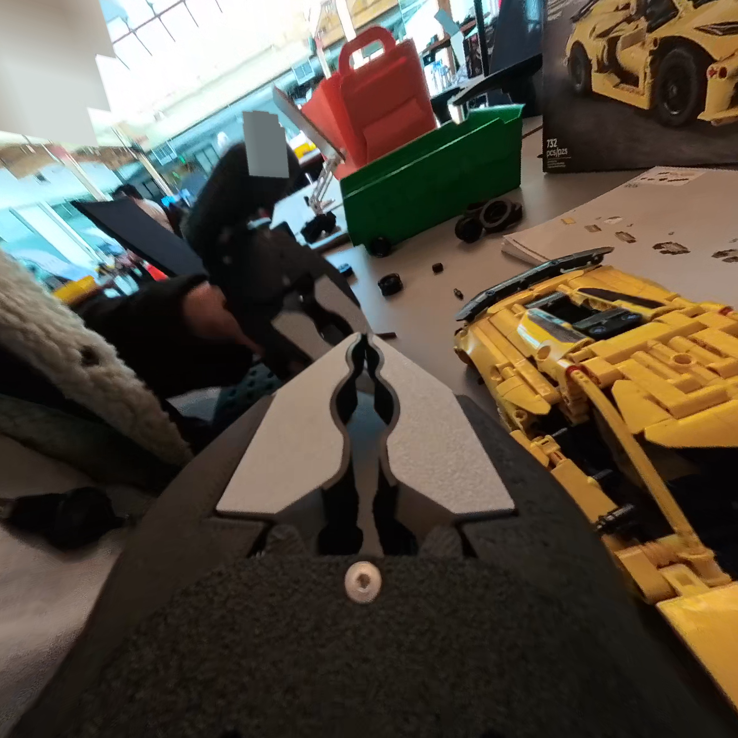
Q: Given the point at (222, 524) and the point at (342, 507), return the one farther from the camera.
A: point at (342, 507)
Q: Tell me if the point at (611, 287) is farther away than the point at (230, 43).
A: No.
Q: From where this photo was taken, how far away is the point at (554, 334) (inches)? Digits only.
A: 7
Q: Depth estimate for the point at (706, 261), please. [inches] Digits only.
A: 9
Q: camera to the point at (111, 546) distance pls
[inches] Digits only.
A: 8
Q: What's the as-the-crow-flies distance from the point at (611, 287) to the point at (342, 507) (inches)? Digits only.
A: 9
